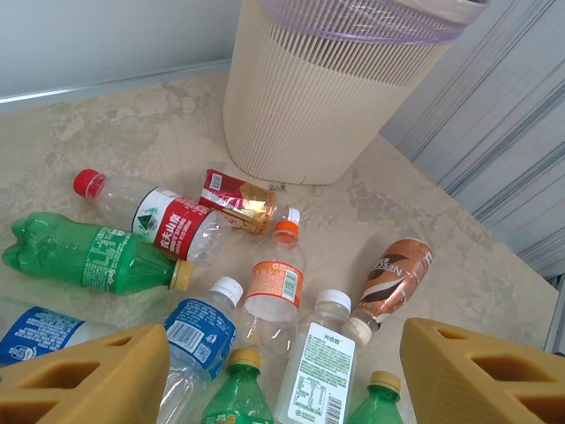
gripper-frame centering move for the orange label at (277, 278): left: 0.4 cm, down: 14.7 cm
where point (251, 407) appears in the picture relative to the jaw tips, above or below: below
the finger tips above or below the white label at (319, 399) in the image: above
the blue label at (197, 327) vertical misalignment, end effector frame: down: 14.6 cm
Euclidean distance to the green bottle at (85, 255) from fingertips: 27.0 cm
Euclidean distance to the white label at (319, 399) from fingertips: 26.0 cm
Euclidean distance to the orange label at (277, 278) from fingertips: 26.2 cm
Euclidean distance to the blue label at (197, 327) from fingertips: 22.0 cm
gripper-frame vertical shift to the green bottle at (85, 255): down: 9.7 cm
